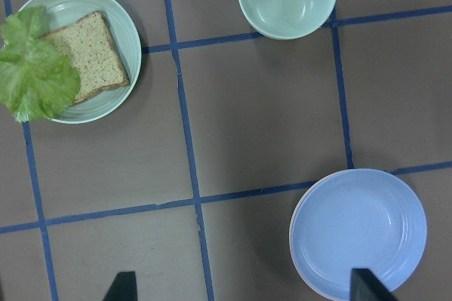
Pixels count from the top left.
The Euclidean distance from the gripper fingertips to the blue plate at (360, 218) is 43.4 cm.
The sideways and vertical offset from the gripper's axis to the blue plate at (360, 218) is 20.9 cm to the right and 8.6 cm down.
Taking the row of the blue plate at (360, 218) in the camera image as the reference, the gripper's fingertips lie below it.
